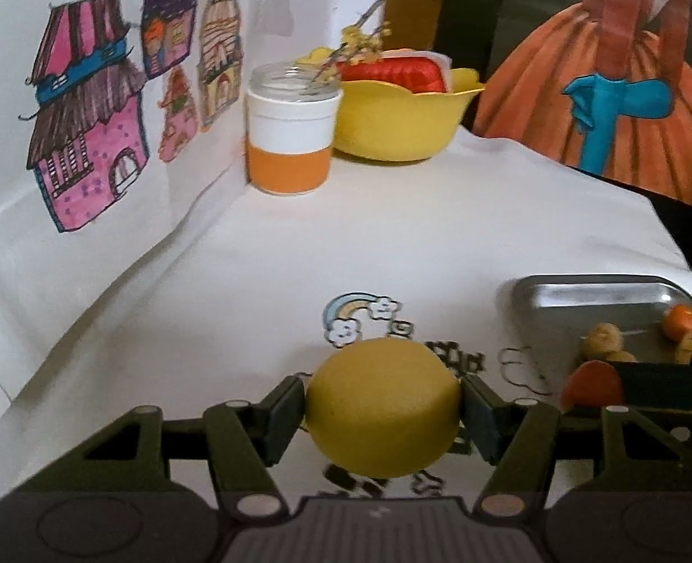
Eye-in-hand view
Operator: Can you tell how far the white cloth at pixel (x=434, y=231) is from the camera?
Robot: Roughly 35.3 cm from the viewpoint.
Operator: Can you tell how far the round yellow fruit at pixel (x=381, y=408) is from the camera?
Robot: Roughly 13.5 cm from the viewpoint.
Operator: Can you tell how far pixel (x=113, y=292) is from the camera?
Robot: Roughly 22.8 cm from the viewpoint.
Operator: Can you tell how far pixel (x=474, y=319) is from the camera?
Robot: Roughly 27.2 cm from the viewpoint.
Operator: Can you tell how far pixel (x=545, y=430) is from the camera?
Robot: Roughly 8.3 cm from the viewpoint.
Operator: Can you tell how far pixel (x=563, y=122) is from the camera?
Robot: Roughly 72.0 cm from the viewpoint.
